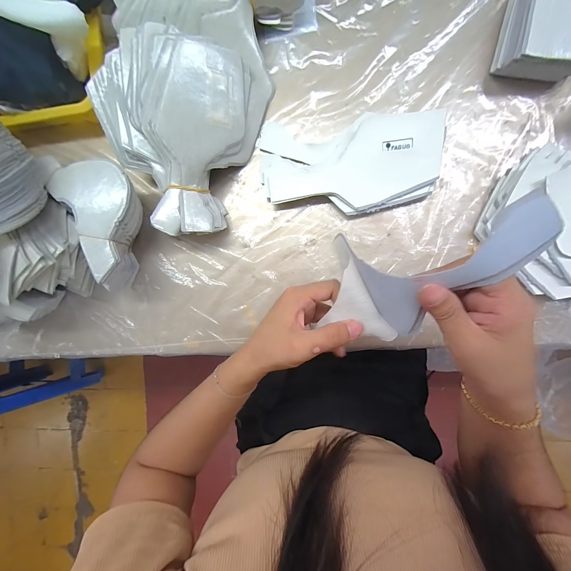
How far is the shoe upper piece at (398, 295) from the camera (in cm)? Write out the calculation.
Opposite edges: (317, 326), (560, 215)
Real size ≈ 20.0 cm
Apparent size = √((560 - 317)² + (326 - 215)²) = 267 px
Focal length ≈ 260 px
Depth = focal length × real size / apparent size = 260 × 20.0 / 267 = 19.5 cm
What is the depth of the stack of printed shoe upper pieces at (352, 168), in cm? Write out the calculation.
Opposite edges: (260, 169), (442, 160)
Real size ≈ 23.4 cm
Apparent size = √((442 - 260)² + (169 - 160)²) = 182 px
Depth = focal length × real size / apparent size = 260 × 23.4 / 182 = 33.4 cm
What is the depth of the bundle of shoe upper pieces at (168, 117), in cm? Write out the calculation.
Opposite edges: (168, 25), (168, 234)
Real size ≈ 26.7 cm
Apparent size = 234 - 25 = 209 px
Depth = focal length × real size / apparent size = 260 × 26.7 / 209 = 33.2 cm
